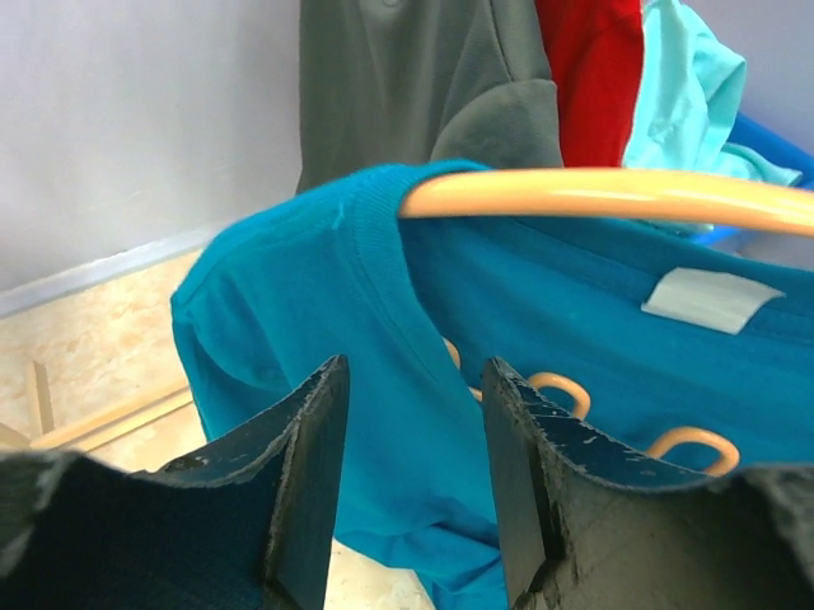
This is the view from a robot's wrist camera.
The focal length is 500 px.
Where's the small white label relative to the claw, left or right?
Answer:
Right, no doubt.
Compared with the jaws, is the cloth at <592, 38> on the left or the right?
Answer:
Right, as far as I can tell.
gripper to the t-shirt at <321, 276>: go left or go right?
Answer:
Left, no doubt.
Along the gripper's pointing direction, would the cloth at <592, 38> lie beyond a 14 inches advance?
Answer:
No
